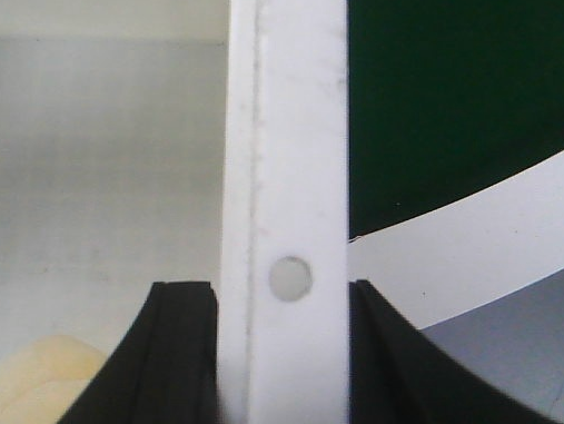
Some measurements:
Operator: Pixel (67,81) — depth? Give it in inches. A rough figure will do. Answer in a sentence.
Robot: Relative to the camera, pixel (67,81) sits at a depth of 13 inches.
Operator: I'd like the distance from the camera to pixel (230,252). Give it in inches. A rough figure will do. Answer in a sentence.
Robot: The estimated depth of pixel (230,252) from the camera is 4 inches.
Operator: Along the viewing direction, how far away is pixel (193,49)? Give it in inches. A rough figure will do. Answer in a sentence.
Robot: Measured from the camera, pixel (193,49) is 13 inches away.
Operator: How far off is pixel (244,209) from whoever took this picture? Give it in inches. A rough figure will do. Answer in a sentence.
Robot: The z-distance from the camera to pixel (244,209) is 4 inches.
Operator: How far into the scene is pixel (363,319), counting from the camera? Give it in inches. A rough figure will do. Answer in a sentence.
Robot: Pixel (363,319) sits 4 inches from the camera.
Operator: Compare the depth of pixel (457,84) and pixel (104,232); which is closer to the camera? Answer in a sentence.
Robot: Comparing pixel (457,84) with pixel (104,232), the nearer to the camera is pixel (104,232).
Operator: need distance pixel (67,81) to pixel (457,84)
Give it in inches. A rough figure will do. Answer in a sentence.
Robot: The direct distance between pixel (67,81) and pixel (457,84) works out to 12 inches.
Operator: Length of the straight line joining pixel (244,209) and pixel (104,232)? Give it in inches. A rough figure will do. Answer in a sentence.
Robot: Pixel (104,232) lies at a distance from pixel (244,209) of about 9 inches.
